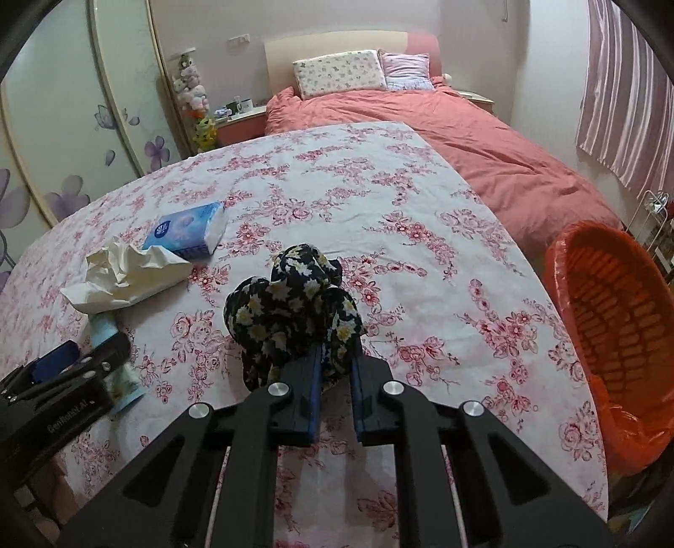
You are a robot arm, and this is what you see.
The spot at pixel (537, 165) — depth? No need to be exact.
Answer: 788 millimetres
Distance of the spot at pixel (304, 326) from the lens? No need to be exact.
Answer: 104 millimetres
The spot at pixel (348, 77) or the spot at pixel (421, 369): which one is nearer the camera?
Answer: The spot at pixel (421, 369)
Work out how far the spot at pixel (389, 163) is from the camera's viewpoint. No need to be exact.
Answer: 263 millimetres
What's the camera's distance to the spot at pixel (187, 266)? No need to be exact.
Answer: 171 millimetres
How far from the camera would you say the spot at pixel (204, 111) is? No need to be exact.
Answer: 1611 millimetres
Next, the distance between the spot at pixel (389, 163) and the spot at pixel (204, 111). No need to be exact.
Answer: 2140 millimetres
